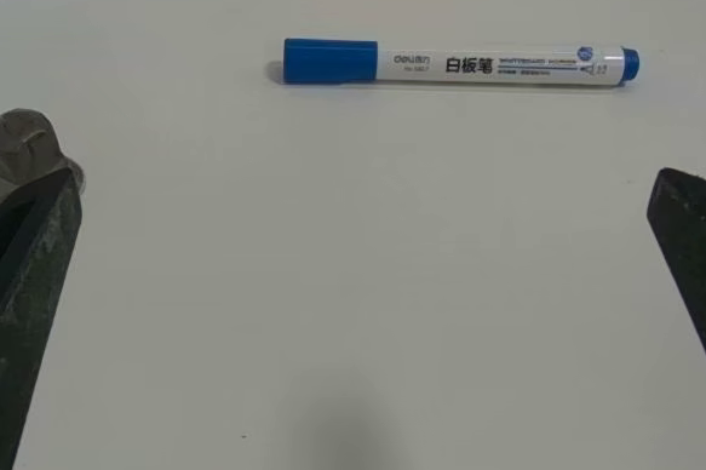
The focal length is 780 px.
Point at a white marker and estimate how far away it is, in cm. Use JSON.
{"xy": [325, 61], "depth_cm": 31.8}
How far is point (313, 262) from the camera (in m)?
0.246
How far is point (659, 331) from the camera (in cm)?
22.5
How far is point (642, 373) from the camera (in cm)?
21.4
